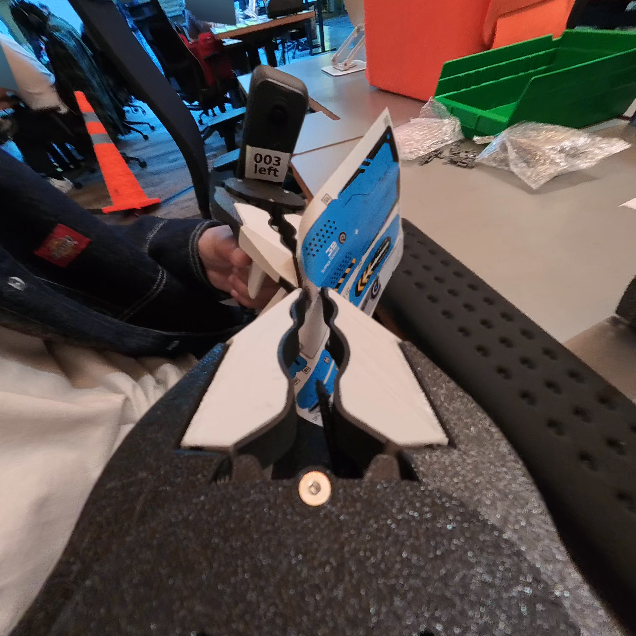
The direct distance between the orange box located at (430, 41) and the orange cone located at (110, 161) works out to 219.4 centimeters.
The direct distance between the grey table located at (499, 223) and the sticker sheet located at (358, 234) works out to 29.9 centimeters.
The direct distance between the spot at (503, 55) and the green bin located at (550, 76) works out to 22.9 centimeters.
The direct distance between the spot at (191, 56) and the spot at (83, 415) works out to 306.6 centimeters.
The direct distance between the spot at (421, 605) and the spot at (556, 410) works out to 20.5 centimeters.
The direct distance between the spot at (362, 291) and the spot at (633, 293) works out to 20.3 centimeters.
